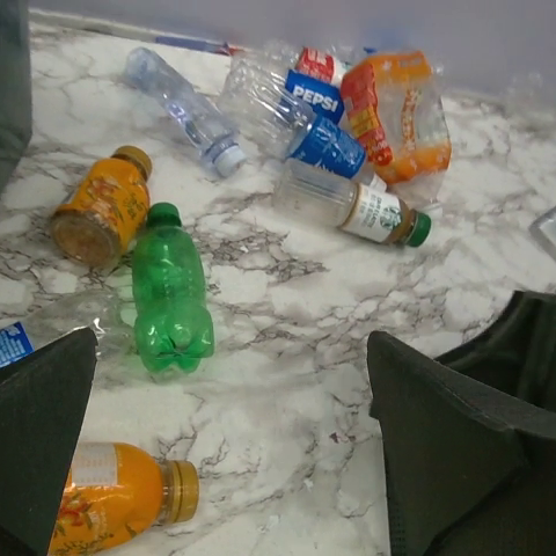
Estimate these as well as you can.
> Panning which way, right or left, would be sensible if you want the orange juice bottle seen at 97,222 centred in the shot?
left
> If the picture were flipped upside down, would the orange juice bottle seen at 97,222 be above the green bottle seen at 174,329?
no
> Would a sideways shift to the camera's right take the gripper away from or toward the green bottle seen at 174,329?
away from
> If this photo were turned upside down, which would then appear lower in it: the orange juice bottle seen at 97,222 or the green bottle seen at 174,329?
the orange juice bottle
